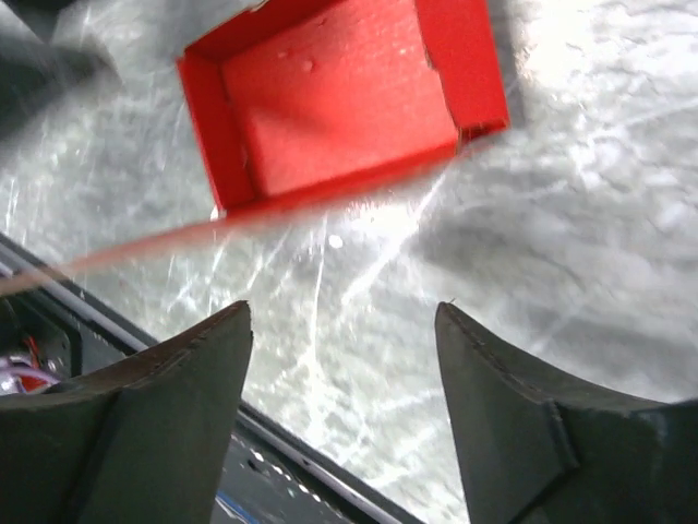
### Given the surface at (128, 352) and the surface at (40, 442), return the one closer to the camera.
The surface at (40, 442).

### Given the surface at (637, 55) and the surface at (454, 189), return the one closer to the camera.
The surface at (637, 55).

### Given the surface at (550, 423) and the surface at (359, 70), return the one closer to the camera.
The surface at (550, 423).

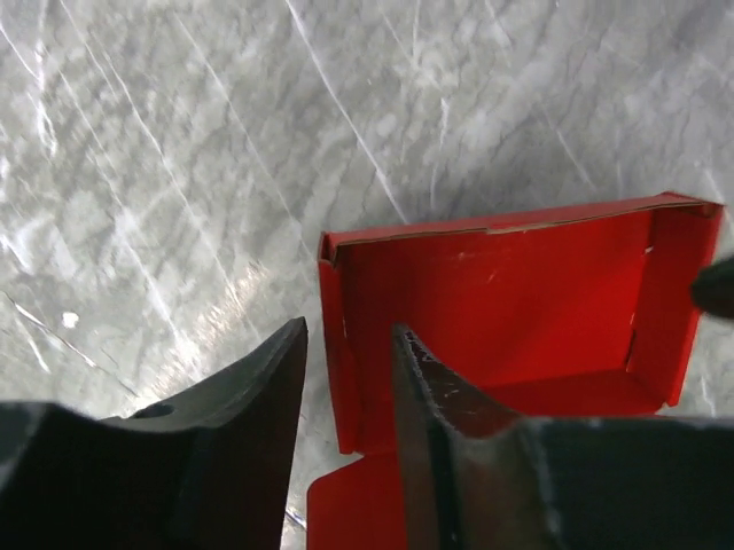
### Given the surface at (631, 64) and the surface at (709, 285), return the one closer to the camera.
The surface at (709, 285).

